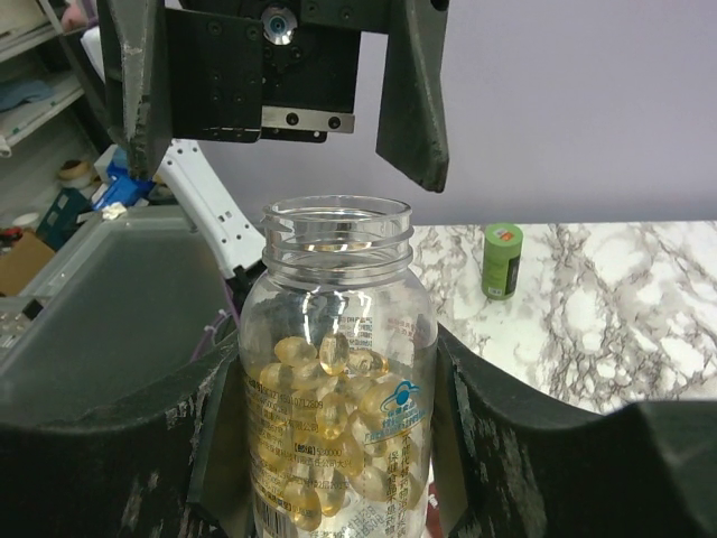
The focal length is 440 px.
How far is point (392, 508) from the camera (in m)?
0.10
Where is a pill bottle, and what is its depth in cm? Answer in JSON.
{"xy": [337, 327], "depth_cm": 9.2}
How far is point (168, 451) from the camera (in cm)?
6.9
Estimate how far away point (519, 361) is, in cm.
56.8
